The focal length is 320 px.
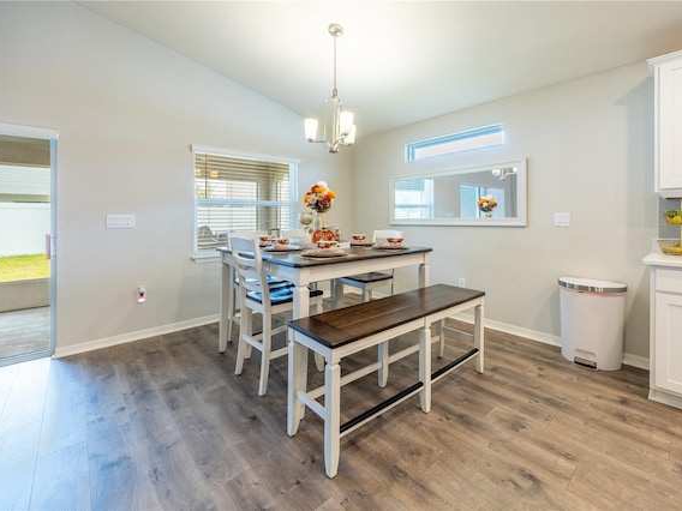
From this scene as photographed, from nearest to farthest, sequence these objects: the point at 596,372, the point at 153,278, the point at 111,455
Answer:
the point at 111,455 → the point at 596,372 → the point at 153,278

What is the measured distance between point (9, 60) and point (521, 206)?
4.44 metres

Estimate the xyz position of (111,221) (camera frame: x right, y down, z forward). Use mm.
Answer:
(-2113, -316, 3116)

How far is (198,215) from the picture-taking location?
3.69 m

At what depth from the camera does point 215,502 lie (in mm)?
1372

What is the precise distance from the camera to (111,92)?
10.0 feet

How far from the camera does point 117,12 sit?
2904 mm

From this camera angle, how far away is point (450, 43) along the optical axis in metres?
2.52

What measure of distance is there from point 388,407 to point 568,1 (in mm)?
2702

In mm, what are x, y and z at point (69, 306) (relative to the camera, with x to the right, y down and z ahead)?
(-2364, 446, 2966)

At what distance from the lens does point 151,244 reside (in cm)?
336

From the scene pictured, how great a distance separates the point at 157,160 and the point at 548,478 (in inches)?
153

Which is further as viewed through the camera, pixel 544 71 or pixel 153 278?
pixel 153 278

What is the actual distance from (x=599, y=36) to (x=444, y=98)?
4.45ft

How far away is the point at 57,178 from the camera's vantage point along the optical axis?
2859 millimetres

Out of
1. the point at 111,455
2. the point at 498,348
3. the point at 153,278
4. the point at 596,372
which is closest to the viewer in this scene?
the point at 111,455

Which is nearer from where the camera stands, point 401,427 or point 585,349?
point 401,427

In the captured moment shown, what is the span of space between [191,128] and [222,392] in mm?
2697

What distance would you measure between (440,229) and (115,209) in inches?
131

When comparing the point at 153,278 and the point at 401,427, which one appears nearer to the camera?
the point at 401,427

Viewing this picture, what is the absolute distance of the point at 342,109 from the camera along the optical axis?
3.90 m

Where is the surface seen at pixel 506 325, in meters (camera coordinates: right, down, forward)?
(1.71, 0.73, 3.25)

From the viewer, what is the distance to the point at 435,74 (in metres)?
2.96
